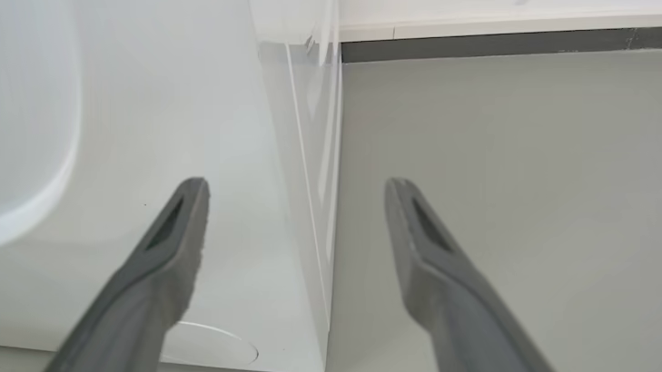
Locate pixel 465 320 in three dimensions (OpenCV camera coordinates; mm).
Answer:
(22, 22, 77)

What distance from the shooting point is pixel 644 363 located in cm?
45.2

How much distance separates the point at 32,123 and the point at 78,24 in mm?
100

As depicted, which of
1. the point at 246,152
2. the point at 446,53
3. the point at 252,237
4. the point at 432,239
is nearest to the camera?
the point at 432,239

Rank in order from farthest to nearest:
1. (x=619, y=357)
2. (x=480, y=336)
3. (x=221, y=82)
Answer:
(x=619, y=357), (x=221, y=82), (x=480, y=336)

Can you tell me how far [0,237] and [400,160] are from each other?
1.665 feet

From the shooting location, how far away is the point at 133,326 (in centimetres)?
7.2

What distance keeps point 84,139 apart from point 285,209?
112 mm

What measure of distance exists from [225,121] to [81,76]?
0.067 meters

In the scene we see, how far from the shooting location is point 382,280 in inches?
21.16

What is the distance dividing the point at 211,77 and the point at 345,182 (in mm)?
470

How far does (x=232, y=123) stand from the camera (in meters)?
0.205

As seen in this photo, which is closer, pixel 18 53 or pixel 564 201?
pixel 18 53

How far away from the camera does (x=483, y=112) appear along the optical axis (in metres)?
0.721

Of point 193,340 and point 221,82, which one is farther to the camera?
point 193,340

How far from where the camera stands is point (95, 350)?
66 millimetres

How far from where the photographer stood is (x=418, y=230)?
0.309ft

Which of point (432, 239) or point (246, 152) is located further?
point (246, 152)

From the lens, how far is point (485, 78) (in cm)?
77.8

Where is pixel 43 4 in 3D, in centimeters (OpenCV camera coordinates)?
(-12.5, -7.9, 17.8)

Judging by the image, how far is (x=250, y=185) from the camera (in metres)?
0.237

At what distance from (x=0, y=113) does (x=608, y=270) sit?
0.586 meters

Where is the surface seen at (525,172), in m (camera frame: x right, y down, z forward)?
(0.261, -0.019, 0.629)
